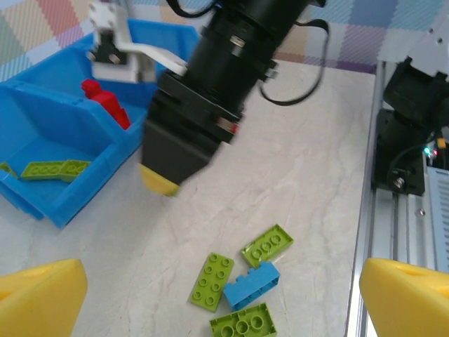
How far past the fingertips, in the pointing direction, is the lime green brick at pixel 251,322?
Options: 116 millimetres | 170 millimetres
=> 116 millimetres
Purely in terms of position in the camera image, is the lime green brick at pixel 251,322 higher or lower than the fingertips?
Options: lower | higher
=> lower
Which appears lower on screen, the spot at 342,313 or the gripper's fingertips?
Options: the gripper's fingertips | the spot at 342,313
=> the spot at 342,313
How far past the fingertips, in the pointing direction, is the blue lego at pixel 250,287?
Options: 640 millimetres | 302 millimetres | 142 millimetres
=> 142 millimetres
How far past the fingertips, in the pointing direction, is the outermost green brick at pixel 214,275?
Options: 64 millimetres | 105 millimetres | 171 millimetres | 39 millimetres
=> 171 millimetres
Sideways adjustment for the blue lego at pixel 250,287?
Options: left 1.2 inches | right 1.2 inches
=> right 1.2 inches
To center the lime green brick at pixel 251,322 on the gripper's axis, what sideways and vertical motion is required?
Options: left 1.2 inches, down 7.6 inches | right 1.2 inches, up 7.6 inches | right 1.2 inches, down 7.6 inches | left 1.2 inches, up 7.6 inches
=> right 1.2 inches, down 7.6 inches
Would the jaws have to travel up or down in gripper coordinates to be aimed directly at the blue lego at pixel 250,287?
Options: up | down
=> down
